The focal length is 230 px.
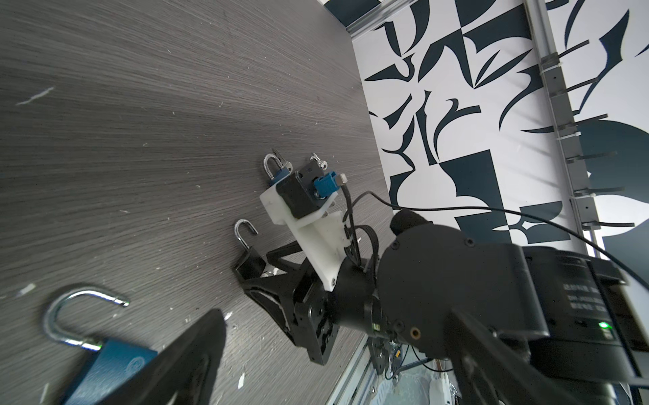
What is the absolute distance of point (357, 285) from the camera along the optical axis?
0.182 m

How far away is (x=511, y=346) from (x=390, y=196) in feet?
2.309

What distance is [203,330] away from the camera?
2.79 inches

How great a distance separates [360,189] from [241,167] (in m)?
0.331

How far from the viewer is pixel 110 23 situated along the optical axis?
19.4cm

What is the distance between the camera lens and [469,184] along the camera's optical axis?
2.212 ft

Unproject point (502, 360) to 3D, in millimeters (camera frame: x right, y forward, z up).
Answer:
(53, 70, -49)

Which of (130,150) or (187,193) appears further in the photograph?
(187,193)

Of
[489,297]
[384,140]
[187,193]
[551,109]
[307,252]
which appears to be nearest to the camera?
[489,297]

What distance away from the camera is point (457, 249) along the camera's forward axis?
11.0 cm

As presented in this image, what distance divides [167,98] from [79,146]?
0.271 feet

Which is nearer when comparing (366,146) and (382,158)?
(366,146)

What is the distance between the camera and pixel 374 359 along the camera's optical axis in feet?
1.420

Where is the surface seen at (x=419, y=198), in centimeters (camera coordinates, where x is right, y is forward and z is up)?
(28.8, 75.2, -1.5)

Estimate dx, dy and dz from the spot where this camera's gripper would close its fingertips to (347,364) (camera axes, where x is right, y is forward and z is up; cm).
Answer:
(2.6, 28.2, -21.4)

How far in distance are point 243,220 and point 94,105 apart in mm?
152

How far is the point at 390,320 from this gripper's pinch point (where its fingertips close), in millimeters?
31

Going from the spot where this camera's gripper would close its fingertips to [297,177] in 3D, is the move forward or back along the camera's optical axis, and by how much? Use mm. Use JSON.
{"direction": "forward", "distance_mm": 65}

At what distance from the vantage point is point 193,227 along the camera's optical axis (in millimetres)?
218

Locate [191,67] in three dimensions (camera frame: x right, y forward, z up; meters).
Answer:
(-0.155, 0.249, 0.130)

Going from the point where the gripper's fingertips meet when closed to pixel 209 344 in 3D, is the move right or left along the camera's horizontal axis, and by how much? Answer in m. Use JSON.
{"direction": "left", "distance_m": 0.041}

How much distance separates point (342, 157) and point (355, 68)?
0.346 meters

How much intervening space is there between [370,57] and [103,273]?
32.62 inches

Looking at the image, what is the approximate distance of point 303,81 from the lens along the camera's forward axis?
438 mm

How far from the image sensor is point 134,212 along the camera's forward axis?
0.600 ft

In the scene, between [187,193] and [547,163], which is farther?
[547,163]

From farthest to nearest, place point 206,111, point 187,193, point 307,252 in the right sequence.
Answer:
1. point 206,111
2. point 187,193
3. point 307,252
